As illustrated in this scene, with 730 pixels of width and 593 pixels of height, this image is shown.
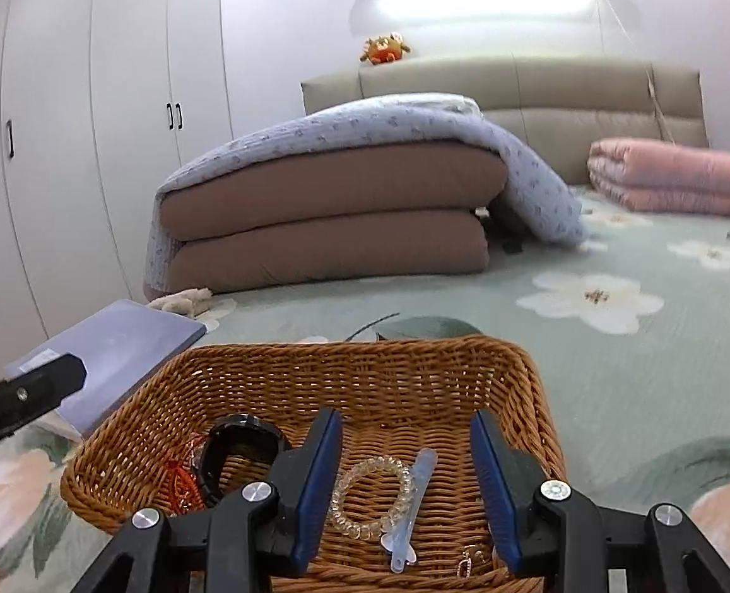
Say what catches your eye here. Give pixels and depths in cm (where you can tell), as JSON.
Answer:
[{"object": "small gold earring", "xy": [467, 563], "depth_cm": 15.4}, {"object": "clear bead bracelet", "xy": [372, 499]}, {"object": "brown wicker basket", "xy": [347, 363], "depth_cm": 28.0}, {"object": "red cord bracelet", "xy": [180, 483]}, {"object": "pink quilt", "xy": [681, 183], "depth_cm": 82.9}, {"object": "pale blue hair clip", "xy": [413, 508], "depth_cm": 17.7}]

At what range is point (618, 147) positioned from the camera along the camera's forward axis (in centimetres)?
95.5

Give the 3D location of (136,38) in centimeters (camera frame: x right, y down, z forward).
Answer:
(-100.9, -110.4, 116.7)

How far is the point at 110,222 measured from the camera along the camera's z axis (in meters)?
1.19

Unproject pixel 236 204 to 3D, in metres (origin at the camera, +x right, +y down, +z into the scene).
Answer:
(-0.225, -0.160, 0.635)

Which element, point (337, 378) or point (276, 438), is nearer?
point (276, 438)

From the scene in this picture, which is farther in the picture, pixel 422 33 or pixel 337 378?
pixel 422 33

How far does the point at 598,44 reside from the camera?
129.7 cm

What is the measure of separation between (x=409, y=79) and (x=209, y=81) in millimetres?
1049

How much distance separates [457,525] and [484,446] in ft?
0.39

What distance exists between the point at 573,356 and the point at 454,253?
0.29m

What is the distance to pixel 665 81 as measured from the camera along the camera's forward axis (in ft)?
3.72

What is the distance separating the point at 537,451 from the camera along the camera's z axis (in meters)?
0.15

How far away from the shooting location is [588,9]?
1.24m

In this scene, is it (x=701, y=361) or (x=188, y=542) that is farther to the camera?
(x=701, y=361)

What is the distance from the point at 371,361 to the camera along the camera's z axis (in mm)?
275

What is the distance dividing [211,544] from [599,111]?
5.924ft

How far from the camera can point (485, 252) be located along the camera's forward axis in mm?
579
